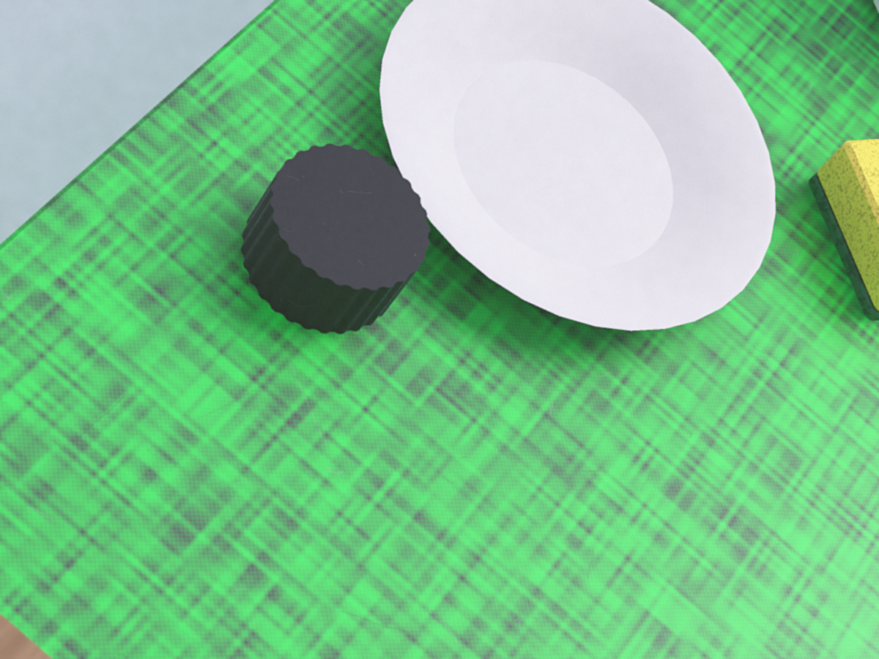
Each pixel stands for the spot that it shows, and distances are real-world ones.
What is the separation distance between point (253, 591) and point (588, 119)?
0.826 feet

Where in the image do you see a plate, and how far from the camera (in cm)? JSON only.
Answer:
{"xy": [581, 154], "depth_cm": 88.5}

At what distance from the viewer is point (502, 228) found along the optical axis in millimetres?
852

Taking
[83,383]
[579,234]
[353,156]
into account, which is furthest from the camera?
[579,234]

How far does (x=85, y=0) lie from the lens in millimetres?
1663

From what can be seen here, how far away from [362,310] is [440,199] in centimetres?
6.1

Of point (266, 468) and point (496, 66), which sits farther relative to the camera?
point (496, 66)

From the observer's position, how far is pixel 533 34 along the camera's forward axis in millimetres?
899

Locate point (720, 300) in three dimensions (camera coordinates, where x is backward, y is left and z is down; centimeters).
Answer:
(-85.5, -10.3, -1.1)

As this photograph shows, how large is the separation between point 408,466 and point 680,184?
18.0cm

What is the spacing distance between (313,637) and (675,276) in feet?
0.692

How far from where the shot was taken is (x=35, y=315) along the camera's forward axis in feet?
2.495

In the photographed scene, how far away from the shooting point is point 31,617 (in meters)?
0.709

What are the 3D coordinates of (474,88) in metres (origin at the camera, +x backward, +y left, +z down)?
(-0.879, -0.013, -0.091)

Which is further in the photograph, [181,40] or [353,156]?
[181,40]

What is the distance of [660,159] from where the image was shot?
900 millimetres

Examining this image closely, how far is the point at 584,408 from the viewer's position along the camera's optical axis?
831mm

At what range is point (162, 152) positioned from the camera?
0.813 meters
